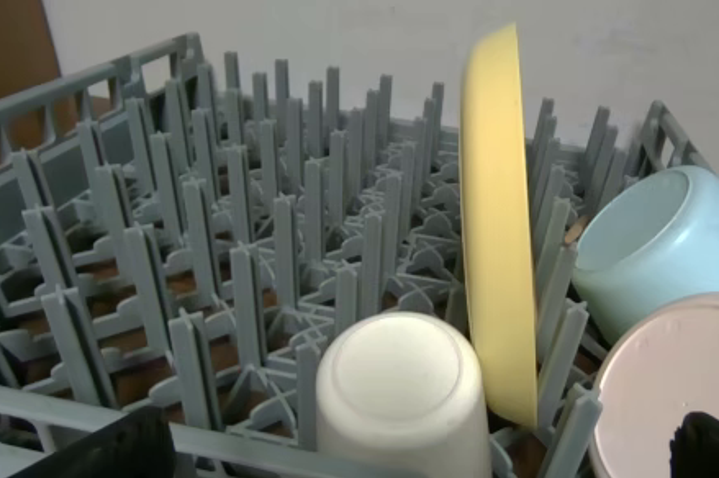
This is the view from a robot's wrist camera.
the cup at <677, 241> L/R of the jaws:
right
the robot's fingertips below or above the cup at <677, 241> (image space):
below
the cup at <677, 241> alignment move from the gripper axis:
12.8 cm right, 4.3 cm down
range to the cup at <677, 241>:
26.9 cm
